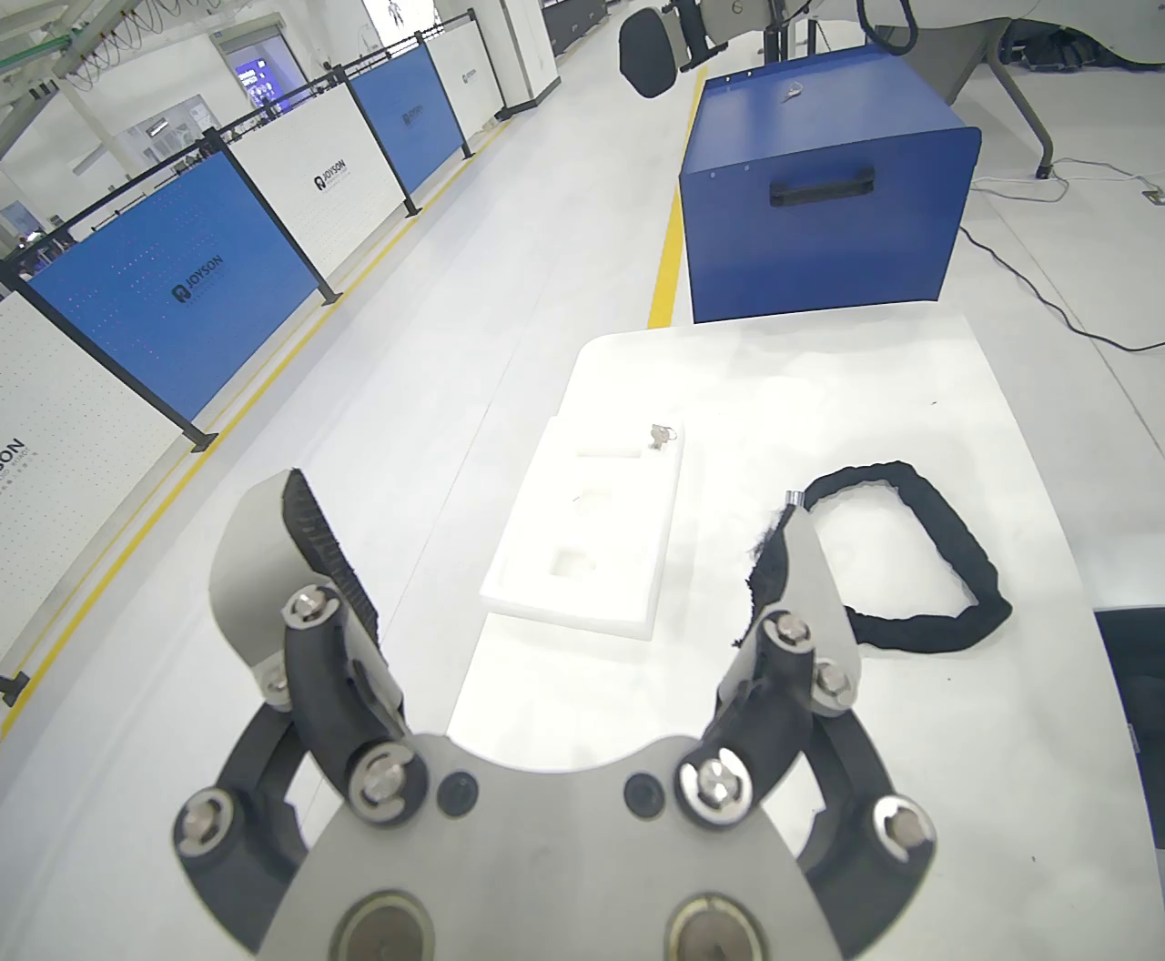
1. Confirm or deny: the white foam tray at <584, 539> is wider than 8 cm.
yes
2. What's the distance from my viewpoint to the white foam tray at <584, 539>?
0.533 m
